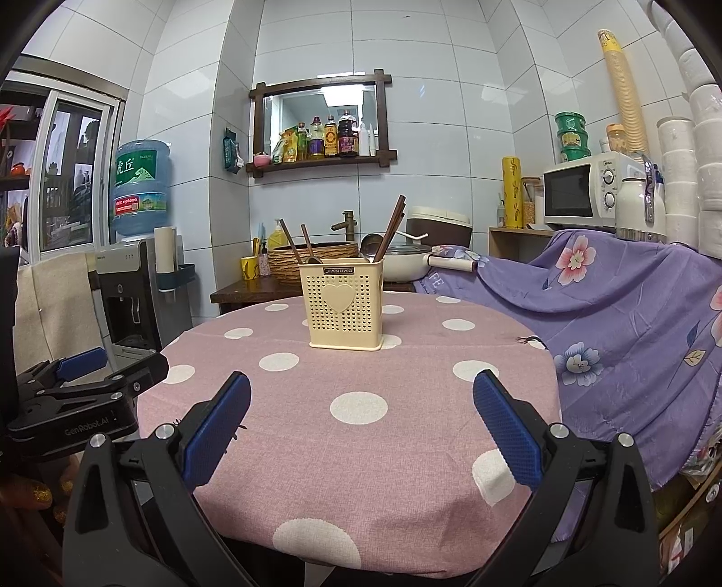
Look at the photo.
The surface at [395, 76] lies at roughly one hundred eighteen centimetres from the camera.
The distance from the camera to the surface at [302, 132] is one hundred twenty centimetres.
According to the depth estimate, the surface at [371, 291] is forty-five centimetres from the camera.
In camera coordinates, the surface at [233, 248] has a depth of one hundred twenty-one centimetres.
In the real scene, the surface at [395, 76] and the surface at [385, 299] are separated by one hundred twenty-six centimetres, point to point.
